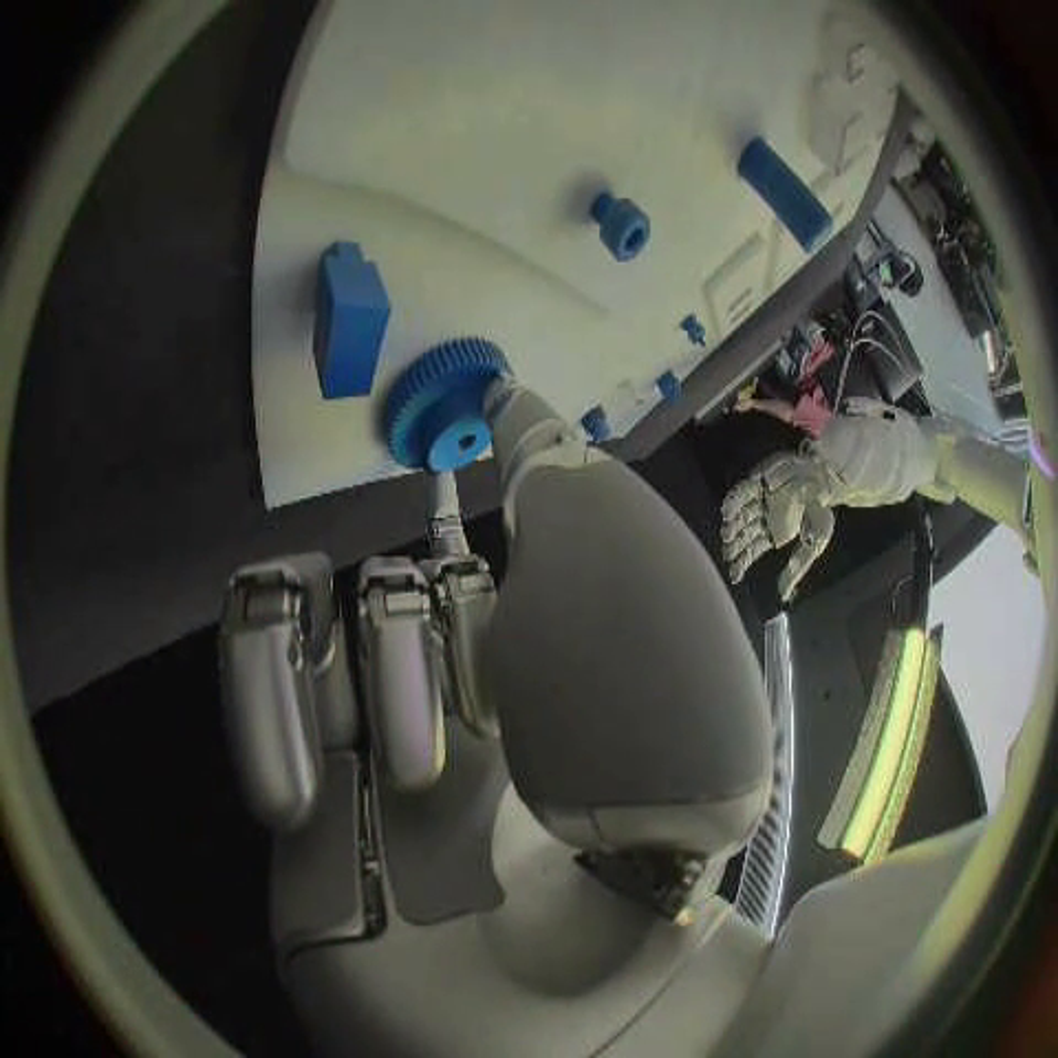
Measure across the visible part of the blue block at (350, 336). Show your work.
Actual span ≈ 3.1 cm
Edge pixels: (348, 398), (355, 242)
Span in the image = √((355 - 348)² + (398 - 242)²) = 156 px
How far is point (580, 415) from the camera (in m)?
0.241
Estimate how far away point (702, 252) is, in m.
0.113
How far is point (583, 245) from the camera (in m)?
0.081
